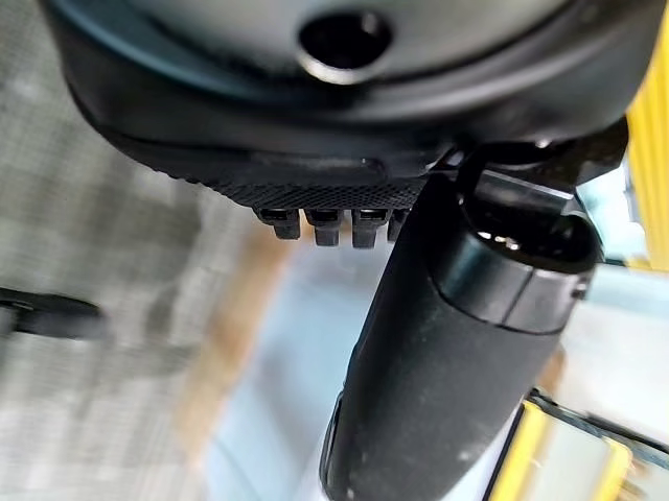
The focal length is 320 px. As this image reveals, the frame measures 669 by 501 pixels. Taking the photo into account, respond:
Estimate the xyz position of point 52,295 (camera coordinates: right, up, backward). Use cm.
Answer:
(-48.0, -5.0, -50.8)

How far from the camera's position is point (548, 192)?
5.7cm

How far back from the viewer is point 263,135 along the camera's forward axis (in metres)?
0.052

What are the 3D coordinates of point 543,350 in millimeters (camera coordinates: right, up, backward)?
(38, -17, -62)

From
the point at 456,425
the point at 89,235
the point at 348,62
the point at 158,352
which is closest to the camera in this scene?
the point at 348,62

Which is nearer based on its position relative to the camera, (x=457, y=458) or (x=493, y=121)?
(x=493, y=121)

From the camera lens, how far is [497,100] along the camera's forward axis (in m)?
0.045

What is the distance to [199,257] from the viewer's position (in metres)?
0.642

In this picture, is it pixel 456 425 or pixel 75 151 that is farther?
pixel 75 151

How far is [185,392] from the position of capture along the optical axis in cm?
67.7

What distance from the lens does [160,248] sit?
59.3cm

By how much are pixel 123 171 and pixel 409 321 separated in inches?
24.64

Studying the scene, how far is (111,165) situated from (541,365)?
25.44 inches

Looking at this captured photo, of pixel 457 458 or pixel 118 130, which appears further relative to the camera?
pixel 457 458

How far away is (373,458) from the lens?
7.9 cm

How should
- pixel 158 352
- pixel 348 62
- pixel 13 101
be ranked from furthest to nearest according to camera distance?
pixel 158 352, pixel 13 101, pixel 348 62

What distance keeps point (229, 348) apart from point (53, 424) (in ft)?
1.078

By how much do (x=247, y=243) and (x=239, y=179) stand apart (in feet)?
2.127

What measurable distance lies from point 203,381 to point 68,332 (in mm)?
238

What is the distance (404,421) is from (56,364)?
706 mm

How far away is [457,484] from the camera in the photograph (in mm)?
77

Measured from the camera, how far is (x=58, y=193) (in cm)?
48.0

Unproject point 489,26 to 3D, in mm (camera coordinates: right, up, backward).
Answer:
(18, 30, -40)
